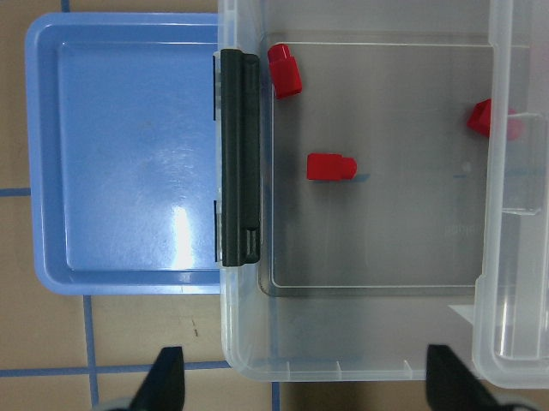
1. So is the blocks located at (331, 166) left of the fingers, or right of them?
right
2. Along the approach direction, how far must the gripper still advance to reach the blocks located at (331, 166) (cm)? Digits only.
30.9
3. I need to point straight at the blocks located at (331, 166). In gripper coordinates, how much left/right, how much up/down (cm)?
right by 5.1; up by 7.3
